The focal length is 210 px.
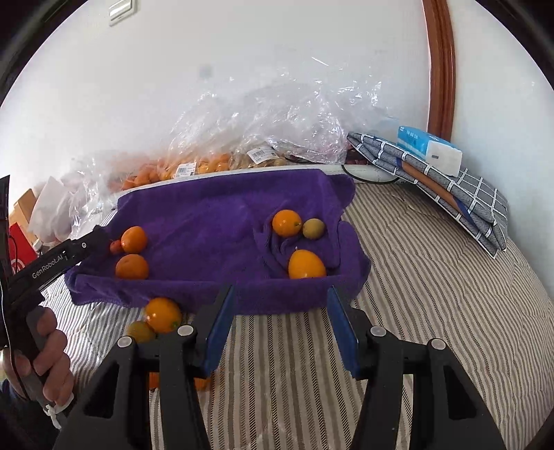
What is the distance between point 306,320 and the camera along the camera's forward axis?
17.2cm

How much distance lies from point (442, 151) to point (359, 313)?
36.5cm

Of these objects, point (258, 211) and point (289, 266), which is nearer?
point (289, 266)

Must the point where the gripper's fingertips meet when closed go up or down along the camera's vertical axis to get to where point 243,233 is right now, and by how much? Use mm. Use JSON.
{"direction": "up", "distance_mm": 38}

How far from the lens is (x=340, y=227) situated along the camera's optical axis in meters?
0.206

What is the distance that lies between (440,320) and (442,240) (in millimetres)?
124

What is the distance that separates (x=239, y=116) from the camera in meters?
0.390

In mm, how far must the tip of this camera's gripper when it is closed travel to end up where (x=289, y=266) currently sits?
60

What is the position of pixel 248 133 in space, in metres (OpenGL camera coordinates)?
(-0.066, 0.202, -0.387)

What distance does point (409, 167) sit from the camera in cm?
27.1

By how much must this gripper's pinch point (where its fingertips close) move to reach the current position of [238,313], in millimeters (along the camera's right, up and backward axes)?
(-39, -33, -48)

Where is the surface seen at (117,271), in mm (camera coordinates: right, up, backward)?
(-181, -40, -183)

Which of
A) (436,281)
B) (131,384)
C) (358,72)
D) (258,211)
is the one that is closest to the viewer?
(131,384)

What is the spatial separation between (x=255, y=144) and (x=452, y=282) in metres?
0.378

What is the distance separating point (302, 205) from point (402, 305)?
17.9 cm

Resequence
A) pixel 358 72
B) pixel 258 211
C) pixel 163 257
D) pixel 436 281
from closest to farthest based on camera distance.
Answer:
pixel 436 281, pixel 163 257, pixel 258 211, pixel 358 72

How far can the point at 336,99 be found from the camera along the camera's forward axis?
0.890ft

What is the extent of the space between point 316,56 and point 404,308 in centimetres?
49.8

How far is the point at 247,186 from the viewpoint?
0.318m

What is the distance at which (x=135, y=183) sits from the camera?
14.74 inches

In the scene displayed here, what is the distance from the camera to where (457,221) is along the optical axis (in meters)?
0.229

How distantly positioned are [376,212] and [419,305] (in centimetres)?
15.4

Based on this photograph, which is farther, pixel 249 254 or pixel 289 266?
pixel 249 254

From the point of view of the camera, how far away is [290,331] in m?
0.164

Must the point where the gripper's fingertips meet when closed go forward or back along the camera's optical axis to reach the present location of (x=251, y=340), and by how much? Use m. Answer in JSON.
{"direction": "forward", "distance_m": 0.031}

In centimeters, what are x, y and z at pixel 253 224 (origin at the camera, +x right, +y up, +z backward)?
(-3.4, 1.3, -25.6)

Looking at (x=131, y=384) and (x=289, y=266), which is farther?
(x=289, y=266)
